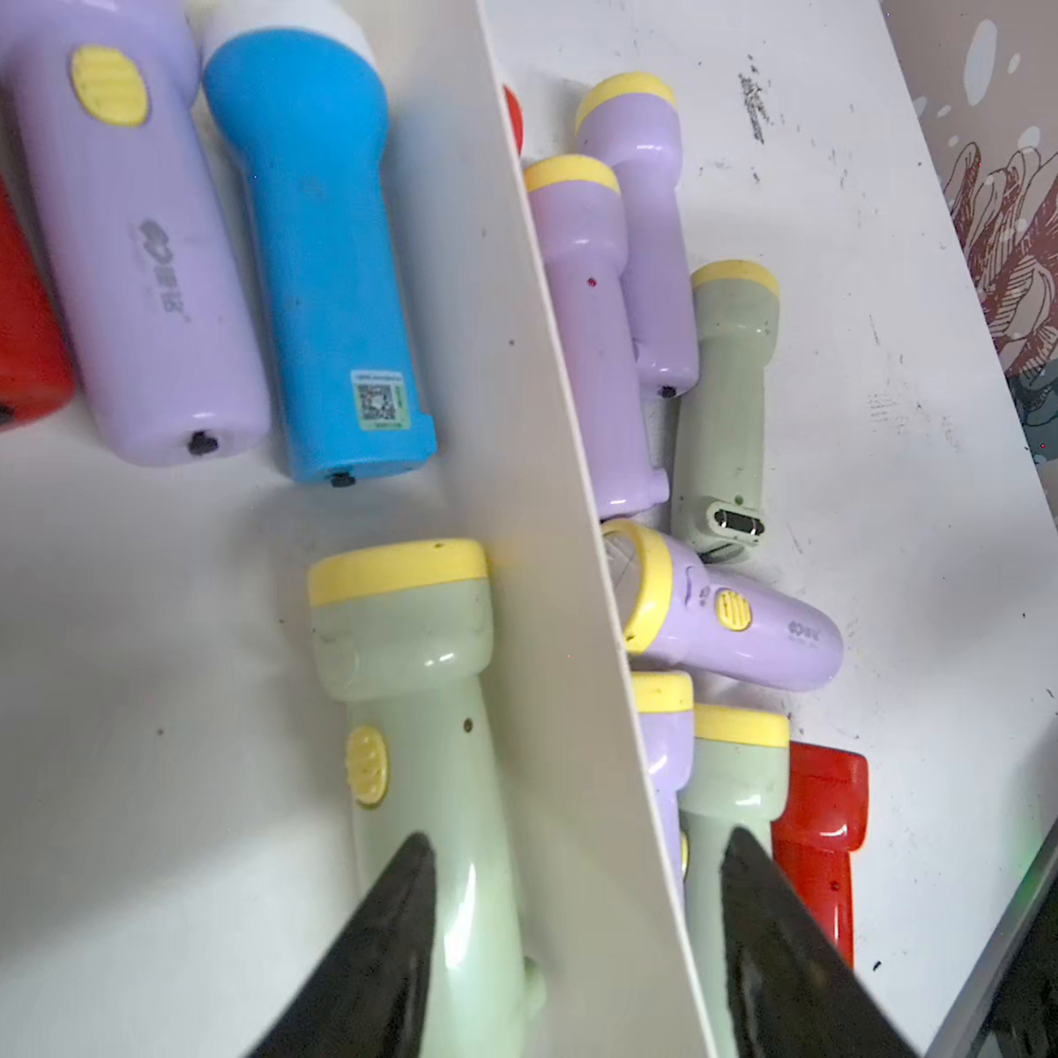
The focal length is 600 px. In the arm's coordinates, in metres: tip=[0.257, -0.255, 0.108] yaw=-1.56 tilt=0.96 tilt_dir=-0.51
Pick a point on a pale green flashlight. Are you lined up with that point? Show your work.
Pale green flashlight: pixel (417, 697)
Spot straight below the gripper: (438, 815)
Gap right in the image: about -0.008 m
Gap up in the image: about 0.025 m
Image right, in the arm's axes = (cos(yaw), sin(yaw)) = (cos(-1.56), sin(-1.56)) = (0.011, -1.000)
Image up, in the arm's axes = (-sin(yaw), cos(yaw)) = (1.000, 0.011)
Move = gap right * image right + gap up * image up = -0.008 * (0.011, -1.000) + 0.025 * (1.000, 0.011) = (0.025, 0.008) m
Goal = tip + move = (0.257, -0.255) + (0.025, 0.008) = (0.282, -0.247) m
Length of the move = sqrt(0.025^2 + 0.008^2) = 0.026 m
Lined up (within 0.02 m)? 0.026 >= 0.02, so no
